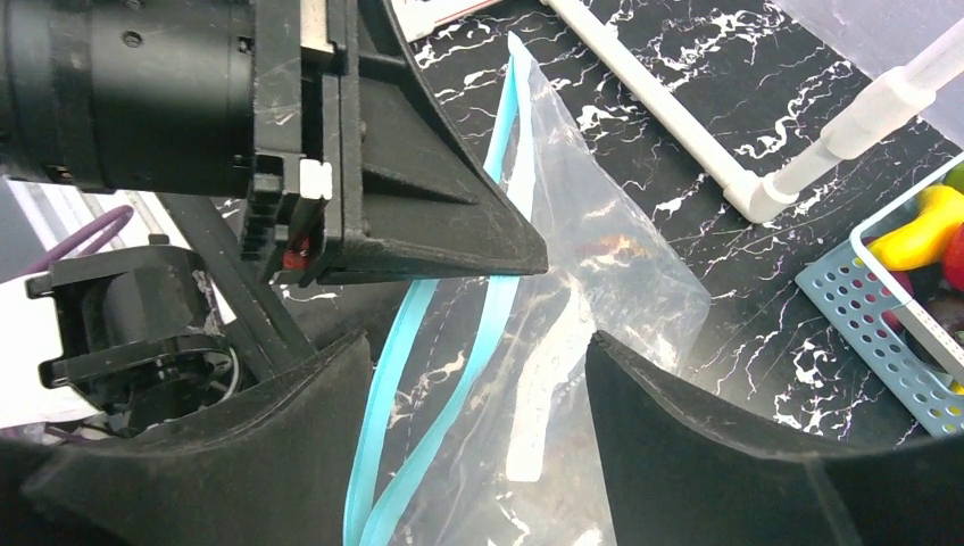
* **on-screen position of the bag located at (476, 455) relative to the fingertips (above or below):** Below.
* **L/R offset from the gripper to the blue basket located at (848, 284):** 12.2 inches to the right.
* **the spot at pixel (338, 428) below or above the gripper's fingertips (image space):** Below.
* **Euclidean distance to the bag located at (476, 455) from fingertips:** 9.5 inches.
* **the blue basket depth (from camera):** 16.1 inches.
